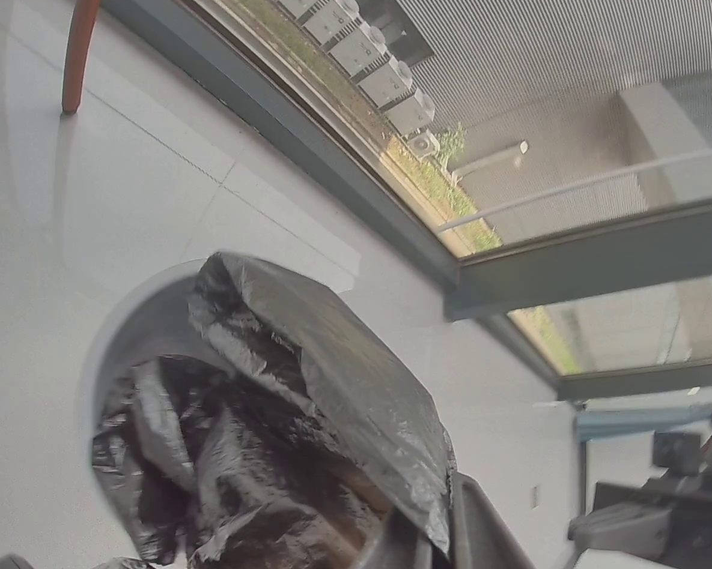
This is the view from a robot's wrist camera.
Which sits in front relative to the camera, the spot at pixel (x=630, y=281) or the spot at pixel (x=526, y=530)?
=> It looks like the spot at pixel (x=630, y=281) is nearer.
Distance of the spot at pixel (x=658, y=237) from the lens? Round it.
=> Approximately 51 centimeters.
Give me the direct distance from the spot at pixel (x=630, y=281) to the spot at pixel (x=662, y=223). Round it.
=> Approximately 18 centimeters.
Work out how far the spot at pixel (x=683, y=450) is from the camera's viewpoint. Round it.
=> Depth: 11 centimeters.
